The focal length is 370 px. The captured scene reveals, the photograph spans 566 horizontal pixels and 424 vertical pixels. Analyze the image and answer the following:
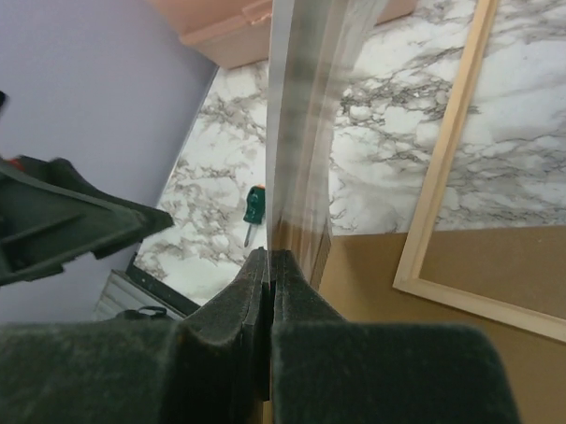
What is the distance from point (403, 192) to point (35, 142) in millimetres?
605

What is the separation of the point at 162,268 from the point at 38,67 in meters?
0.40

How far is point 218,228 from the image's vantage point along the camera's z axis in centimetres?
63.9

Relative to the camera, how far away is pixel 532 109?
1.344ft

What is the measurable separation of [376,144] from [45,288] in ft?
2.12

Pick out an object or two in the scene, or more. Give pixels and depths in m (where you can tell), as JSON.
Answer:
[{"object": "sheet", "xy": [300, 98]}, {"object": "green-handled screwdriver", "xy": [253, 209], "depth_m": 0.571}]

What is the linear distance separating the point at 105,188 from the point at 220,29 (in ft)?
1.23

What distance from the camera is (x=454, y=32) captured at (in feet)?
1.64

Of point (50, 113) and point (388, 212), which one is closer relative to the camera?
point (388, 212)

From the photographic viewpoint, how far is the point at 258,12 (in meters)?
0.57

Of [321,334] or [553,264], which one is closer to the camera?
[321,334]

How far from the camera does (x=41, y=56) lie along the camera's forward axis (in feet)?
2.00

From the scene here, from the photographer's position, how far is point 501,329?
1.173 ft

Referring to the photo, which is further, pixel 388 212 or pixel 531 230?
pixel 388 212

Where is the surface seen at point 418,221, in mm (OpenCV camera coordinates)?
(164, 12, 440)

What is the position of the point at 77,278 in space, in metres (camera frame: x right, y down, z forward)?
(-0.408, 0.132, 0.729)

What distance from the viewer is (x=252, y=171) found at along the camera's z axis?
636 millimetres

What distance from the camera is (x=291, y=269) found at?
0.384 feet
